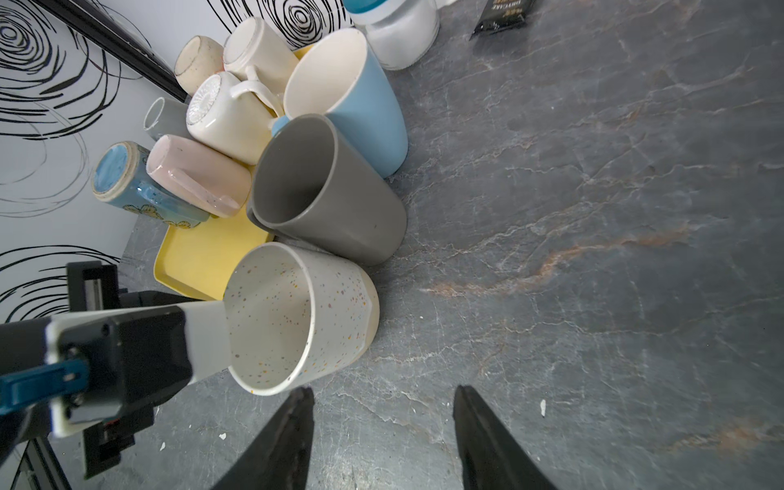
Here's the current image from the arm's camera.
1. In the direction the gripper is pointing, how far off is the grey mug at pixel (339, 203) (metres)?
0.109 m
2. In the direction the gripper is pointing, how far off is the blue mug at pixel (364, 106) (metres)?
0.164 m
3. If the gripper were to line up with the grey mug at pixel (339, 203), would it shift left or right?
left
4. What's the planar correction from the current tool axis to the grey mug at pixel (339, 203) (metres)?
left by 0.026 m; up by 0.029 m
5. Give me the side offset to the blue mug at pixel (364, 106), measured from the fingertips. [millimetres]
left by 11 mm
